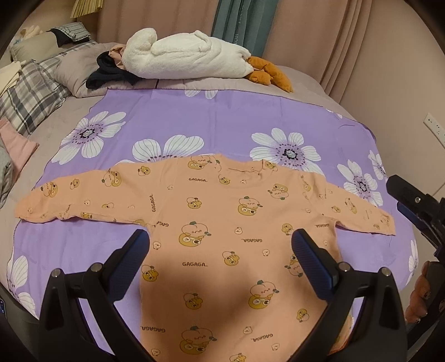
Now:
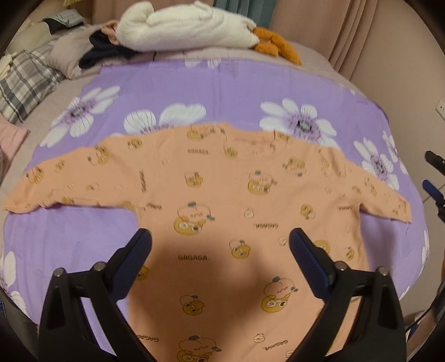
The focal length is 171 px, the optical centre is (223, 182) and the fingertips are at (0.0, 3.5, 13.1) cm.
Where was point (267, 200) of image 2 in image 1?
[254, 220]
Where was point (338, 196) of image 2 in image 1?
[317, 216]
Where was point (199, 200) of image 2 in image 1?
[198, 219]
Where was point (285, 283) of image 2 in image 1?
[267, 285]
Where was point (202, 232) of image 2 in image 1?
[201, 244]
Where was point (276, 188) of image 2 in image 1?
[261, 210]
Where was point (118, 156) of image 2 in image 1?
[129, 180]
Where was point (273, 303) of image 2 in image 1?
[258, 301]
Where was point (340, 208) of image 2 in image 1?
[318, 225]
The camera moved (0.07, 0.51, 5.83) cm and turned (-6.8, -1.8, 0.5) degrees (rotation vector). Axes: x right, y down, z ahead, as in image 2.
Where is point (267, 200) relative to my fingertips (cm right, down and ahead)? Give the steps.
In image 1: (254, 220)
Lens distortion: small
With the camera's turn undone = (254, 220) rotated by (6.8, 1.8, -0.5) degrees = (259, 199)
Shift in x = 259 - 267 = -8 px, too small to triangulate
Estimated depth: about 23.5 cm
Right of the camera: about 6.3 cm
Down from the camera: about 2.6 cm
From the fingertips = (right, down, depth) - fingertips = (6.3, 2.6, 23.5) - (0.0, 3.5, 13.1) = (6.3, -0.9, 10.4) cm
Between the fingers? no
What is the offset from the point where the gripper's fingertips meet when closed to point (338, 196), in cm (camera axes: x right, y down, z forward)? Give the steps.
In image 1: (317, 216)
Lens distortion: too large to triangulate
Estimated depth: about 25.2 cm
Right of the camera: about 20.5 cm
Down from the camera: about 2.5 cm
From the fingertips = (right, down, depth) - fingertips = (20.5, 2.5, 25.2) - (0.0, 3.5, 13.1) = (20.5, -1.0, 12.1) cm
Between the fingers? no
